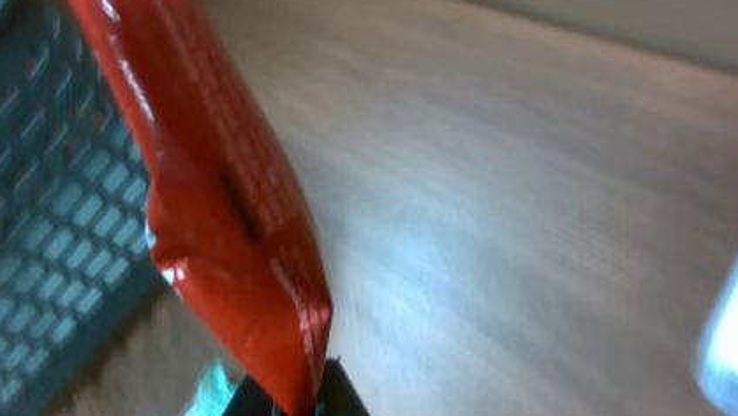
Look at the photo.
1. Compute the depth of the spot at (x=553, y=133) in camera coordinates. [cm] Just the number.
43.2
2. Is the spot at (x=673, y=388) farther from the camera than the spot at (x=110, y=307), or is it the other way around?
spot at (x=110, y=307)
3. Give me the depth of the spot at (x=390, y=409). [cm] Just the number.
38.9
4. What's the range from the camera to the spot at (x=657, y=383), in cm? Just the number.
33.6
